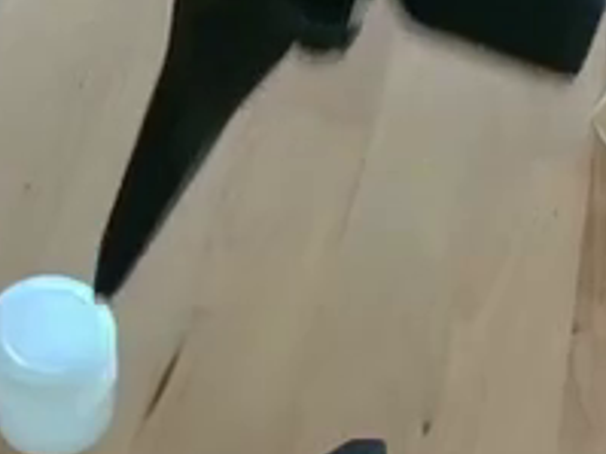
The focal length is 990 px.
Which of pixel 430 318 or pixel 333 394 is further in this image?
pixel 430 318

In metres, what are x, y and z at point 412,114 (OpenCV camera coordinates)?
(0.046, -0.045, 0.407)

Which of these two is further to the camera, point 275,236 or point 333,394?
point 275,236

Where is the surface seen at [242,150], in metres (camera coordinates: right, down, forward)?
(-0.020, -0.027, 0.381)

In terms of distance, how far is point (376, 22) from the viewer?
1.402 feet

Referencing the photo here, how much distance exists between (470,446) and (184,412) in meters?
0.098

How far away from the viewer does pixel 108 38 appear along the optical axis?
39.4 centimetres

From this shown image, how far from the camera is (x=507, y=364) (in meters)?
0.358

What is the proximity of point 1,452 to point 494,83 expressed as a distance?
24.4cm

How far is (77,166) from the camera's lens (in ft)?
1.197

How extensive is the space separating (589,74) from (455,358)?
0.536 feet

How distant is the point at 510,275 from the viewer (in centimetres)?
37.8

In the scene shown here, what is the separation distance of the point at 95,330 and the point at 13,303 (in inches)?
0.81

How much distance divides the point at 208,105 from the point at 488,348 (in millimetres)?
196

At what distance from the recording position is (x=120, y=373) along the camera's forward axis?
1.081 feet

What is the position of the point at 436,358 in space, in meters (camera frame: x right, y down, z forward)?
(0.049, 0.048, 0.354)

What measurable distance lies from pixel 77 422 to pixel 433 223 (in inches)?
6.17

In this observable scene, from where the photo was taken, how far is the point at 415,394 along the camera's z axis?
34.5cm

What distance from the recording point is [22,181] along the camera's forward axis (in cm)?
35.8

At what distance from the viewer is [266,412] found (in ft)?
1.087
